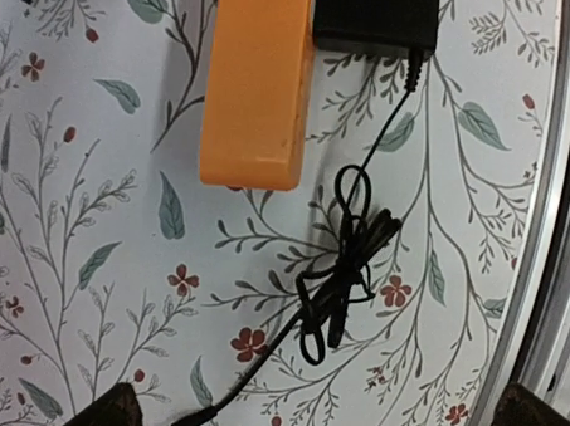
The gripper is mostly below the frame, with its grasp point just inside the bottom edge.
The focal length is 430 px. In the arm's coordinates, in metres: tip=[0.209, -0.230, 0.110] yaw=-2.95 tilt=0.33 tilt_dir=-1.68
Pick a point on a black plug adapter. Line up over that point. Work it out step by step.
Black plug adapter: pixel (375, 10)
Spot straight below the gripper: (294, 278)
Error right in the image ≈ 0.030 m
Error up in the image ≈ 0.115 m
Image right, in the arm's axes = (cos(yaw), sin(yaw)) = (cos(-2.95), sin(-2.95)) = (-0.982, -0.190)
Image up, in the arm's axes = (-sin(yaw), cos(yaw)) = (0.190, -0.982)
Move = error right × image right + error up × image up = 0.030 × (-0.982, -0.190) + 0.115 × (0.190, -0.982) = (-0.008, -0.119) m
Goal = tip + move = (0.209, -0.230) + (-0.008, -0.119) = (0.201, -0.349) m
Distance to move = √((-0.008)² + (-0.119)²) = 0.119 m
Lined up before the move (within 0.02 m)? 0.119 ≥ 0.02, so no
